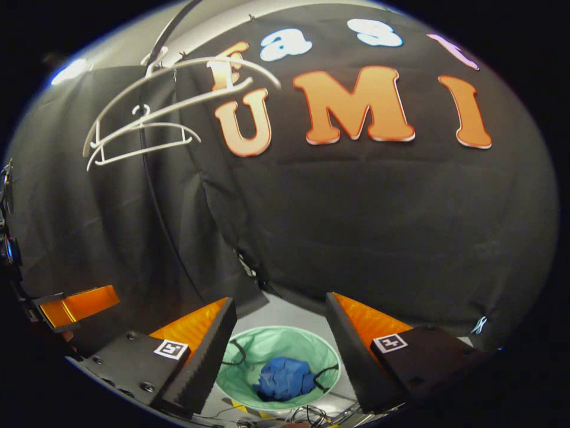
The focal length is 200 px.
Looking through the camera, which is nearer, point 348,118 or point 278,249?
point 348,118

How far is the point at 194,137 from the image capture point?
0.851m

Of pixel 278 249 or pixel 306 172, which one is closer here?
pixel 306 172

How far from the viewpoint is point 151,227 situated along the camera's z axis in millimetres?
795

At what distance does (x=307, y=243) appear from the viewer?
0.864 meters

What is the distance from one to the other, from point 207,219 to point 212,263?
0.332 m

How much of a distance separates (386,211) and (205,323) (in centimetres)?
64.4

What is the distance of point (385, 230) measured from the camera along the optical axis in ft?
2.047

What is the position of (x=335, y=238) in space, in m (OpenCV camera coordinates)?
(0.213, 0.113, 0.763)

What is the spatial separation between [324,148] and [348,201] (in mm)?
232

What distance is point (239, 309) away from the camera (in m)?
1.206

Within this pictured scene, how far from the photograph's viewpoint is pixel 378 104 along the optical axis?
44.2cm

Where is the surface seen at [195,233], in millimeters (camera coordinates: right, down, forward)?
(-523, 130, 1004)

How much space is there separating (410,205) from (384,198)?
3.83 inches

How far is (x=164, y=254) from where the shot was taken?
2.889ft

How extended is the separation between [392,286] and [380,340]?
0.829 m

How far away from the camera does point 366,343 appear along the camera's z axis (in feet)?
0.227

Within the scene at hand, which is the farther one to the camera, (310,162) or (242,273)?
(242,273)

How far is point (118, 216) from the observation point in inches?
25.31

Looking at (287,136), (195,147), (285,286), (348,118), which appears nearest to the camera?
(348,118)

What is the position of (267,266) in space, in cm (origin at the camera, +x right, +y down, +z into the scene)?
(-11.0, 37.7, 116.0)

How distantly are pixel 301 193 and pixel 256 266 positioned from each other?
746mm

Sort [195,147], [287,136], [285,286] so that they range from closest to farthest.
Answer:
[287,136]
[195,147]
[285,286]
